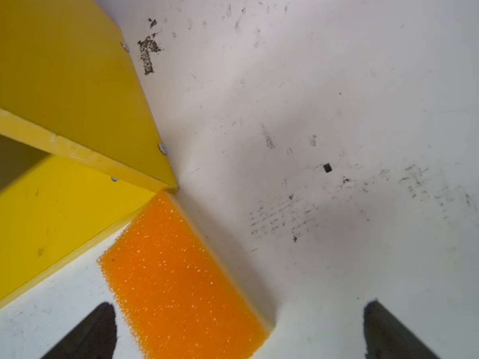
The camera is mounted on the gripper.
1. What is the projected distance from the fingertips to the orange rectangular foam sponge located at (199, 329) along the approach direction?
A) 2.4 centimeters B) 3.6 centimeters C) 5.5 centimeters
B) 3.6 centimeters
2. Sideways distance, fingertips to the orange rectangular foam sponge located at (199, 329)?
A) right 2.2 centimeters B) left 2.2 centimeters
B) left 2.2 centimeters
